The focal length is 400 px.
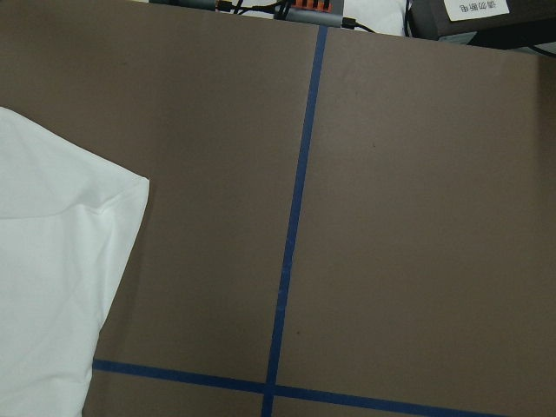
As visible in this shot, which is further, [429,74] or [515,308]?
[429,74]

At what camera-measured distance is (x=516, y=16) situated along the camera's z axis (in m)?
0.510

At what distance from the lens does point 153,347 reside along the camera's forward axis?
0.400 meters

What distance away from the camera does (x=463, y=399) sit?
1.299ft

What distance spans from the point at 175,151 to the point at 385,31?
1.159 feet

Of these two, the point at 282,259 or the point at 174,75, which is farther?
the point at 174,75

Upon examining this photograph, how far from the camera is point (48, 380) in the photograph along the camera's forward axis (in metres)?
0.381

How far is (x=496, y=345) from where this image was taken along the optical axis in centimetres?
40.6

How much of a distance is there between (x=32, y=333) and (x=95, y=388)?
8.3 centimetres

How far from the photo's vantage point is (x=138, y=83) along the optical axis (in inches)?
17.72

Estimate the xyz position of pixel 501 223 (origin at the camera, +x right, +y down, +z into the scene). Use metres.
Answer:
(0.237, 0.018, 0.428)

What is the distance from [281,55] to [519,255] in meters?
0.338

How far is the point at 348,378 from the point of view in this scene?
0.398 metres

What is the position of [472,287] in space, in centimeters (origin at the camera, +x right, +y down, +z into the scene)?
(20.0, 8.4, 41.5)

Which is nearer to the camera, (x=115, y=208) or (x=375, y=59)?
(x=115, y=208)

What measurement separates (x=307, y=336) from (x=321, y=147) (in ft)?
0.657

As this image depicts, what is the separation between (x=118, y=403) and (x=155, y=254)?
14.8 cm

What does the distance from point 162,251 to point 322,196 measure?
0.583 feet

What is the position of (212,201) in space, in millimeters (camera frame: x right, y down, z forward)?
(-71, -6, 428)

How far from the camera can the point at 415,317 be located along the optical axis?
0.409m

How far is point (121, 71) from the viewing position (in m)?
0.452
